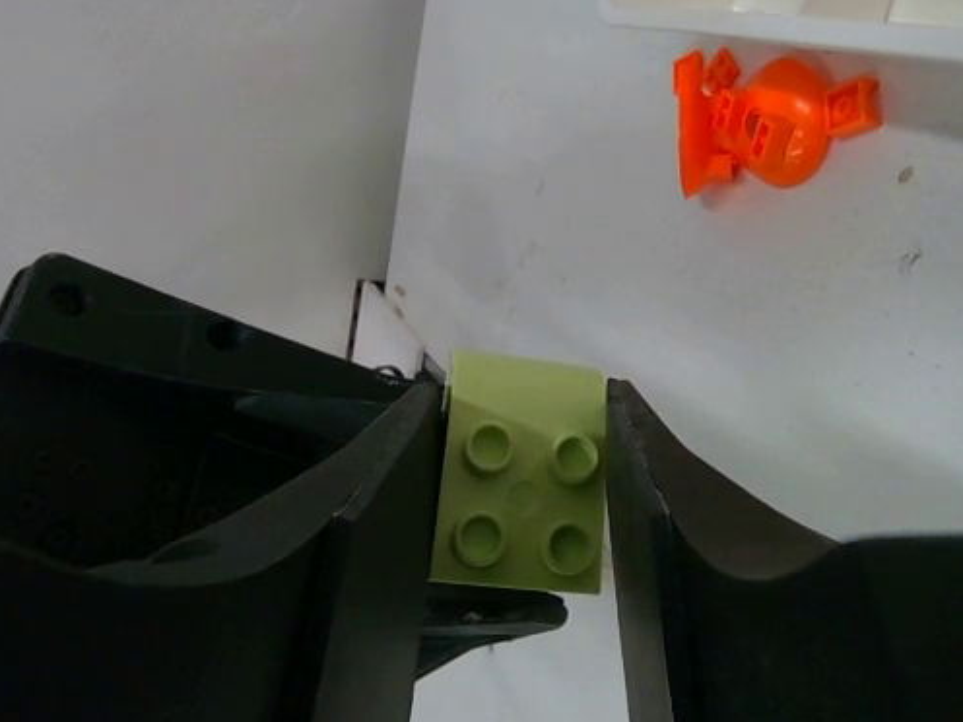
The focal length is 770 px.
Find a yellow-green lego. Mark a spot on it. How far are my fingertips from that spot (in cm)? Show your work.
Where the fingertips would meet: pixel (524, 398), depth ~ 14.9 cm
Yellow-green lego: pixel (519, 525), depth ~ 13.7 cm
Ahead = object depth - fingertip depth = 13.7 - 14.9 = -1.2 cm
Right of the fingertips ~ -0.1 cm
Down from the fingertips ~ 2.1 cm
Distance = sqrt(ahead**2 + right**2 + down**2) = sqrt((-1.2)**2 + (-0.1)**2 + 2.1**2) = 2.4 cm
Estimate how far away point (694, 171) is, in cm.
29.7
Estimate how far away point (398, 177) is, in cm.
78.7
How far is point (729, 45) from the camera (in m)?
0.318
